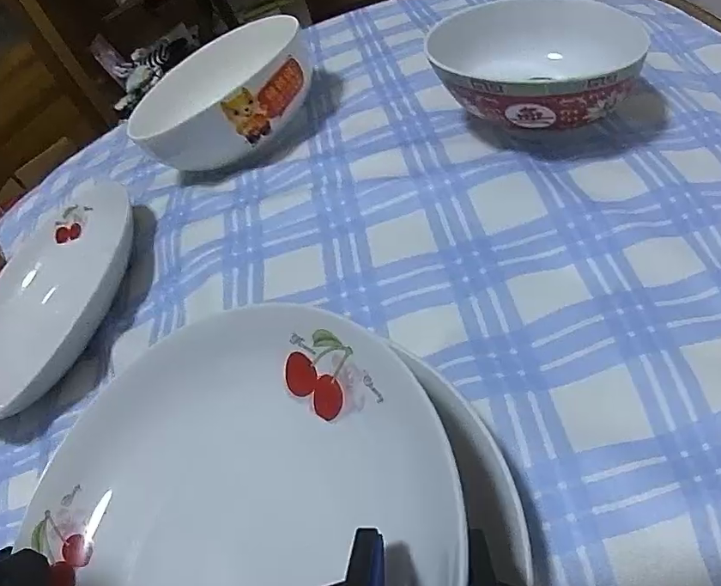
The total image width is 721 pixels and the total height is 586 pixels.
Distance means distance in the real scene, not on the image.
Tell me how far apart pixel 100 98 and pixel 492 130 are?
1.34 meters

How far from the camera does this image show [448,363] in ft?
0.60

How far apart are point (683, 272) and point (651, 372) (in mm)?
47

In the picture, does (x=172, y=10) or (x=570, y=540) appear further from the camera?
(x=172, y=10)

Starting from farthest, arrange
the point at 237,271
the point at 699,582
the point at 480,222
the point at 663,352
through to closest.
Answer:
the point at 237,271 → the point at 480,222 → the point at 663,352 → the point at 699,582

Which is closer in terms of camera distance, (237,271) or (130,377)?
(130,377)

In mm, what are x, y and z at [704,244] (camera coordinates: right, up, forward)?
(132, 26, 176)

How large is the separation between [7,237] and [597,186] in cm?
51.5

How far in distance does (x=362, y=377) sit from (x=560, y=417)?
0.06 m

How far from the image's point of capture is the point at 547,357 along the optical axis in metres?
0.17

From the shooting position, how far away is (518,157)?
23.8cm

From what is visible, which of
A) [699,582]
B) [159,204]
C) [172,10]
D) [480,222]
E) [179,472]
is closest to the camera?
[699,582]

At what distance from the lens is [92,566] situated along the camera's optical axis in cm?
16.3

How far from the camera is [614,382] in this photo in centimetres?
15.5

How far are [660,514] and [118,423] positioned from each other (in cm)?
19.1

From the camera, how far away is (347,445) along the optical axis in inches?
5.79

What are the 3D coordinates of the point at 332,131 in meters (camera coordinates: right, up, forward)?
(-0.018, 0.098, 0.309)

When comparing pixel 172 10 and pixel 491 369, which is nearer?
pixel 491 369

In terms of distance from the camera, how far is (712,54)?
27.5cm

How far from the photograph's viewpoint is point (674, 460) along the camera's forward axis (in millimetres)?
131

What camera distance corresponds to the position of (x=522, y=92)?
0.20 meters

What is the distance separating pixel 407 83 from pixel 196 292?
181mm

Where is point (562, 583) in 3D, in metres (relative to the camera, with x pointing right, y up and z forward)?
(0.055, -0.078, 0.120)
